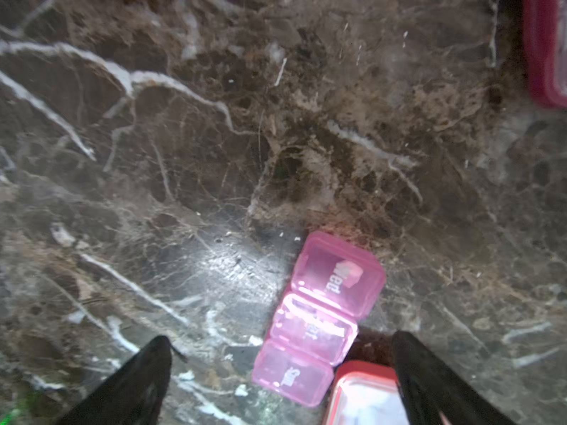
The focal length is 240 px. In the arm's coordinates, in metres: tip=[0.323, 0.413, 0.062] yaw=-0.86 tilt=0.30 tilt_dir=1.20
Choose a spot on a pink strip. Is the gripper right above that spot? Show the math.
Pink strip: pixel (319, 316)
Spot straight below the gripper: (291, 307)
Offset right in the image ≈ 0.014 m
Offset up in the image ≈ -0.003 m
Image right, in the arm's axes = (cos(yaw), sin(yaw)) = (cos(-0.86), sin(-0.86)) = (0.652, -0.758)
Image up, in the arm's axes = (-sin(yaw), cos(yaw)) = (0.758, 0.652)
Move = offset right * image right + offset up * image up = 0.014 * (0.652, -0.758) + (-0.003) * (0.758, 0.652) = (0.007, -0.013) m
Target = tip + move = (0.323, 0.413) + (0.007, -0.013) = (0.330, 0.400) m
Distance to move = sqrt(0.007^2 + (-0.013)^2) = 0.015 m
Lined up (within 0.02 m)? 0.015 < 0.02, so yes
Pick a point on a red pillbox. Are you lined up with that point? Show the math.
Red pillbox: pixel (363, 394)
Spot straight below the gripper: (291, 307)
Offset right in the image ≈ 0.040 m
Offset up in the image ≈ -0.050 m
Image right, in the arm's axes = (cos(yaw), sin(yaw)) = (cos(-0.86), sin(-0.86)) = (0.652, -0.758)
Image up, in the arm's axes = (-sin(yaw), cos(yaw)) = (0.758, 0.652)
Move = offset right * image right + offset up * image up = 0.040 * (0.652, -0.758) + (-0.050) * (0.758, 0.652) = (-0.012, -0.063) m
Target = tip + move = (0.323, 0.413) + (-0.012, -0.063) = (0.311, 0.350) m
Distance to move = sqrt((-0.012)^2 + (-0.063)^2) = 0.064 m
Lined up (within 0.02 m)? 0.064 >= 0.02, so no
